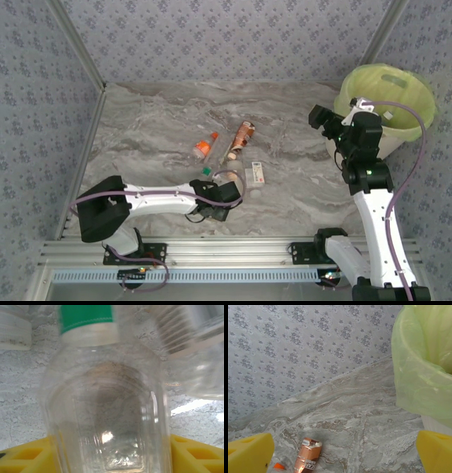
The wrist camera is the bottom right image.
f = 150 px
Input: Quick one: in the hand's frame, is the brown-labelled bottle at (307,460) up or down from the tool line, and how far?
Output: Just 28.8 centimeters down.
Input: Is the brown-labelled bottle at (307,460) to the gripper's left or to its right?
Output: From what I can see, left.
Input: How far is the brown-labelled bottle at (307,460) in front of your fingers, counting only the gripper's forward direction?
Output: 20.0 centimeters in the pointing direction.
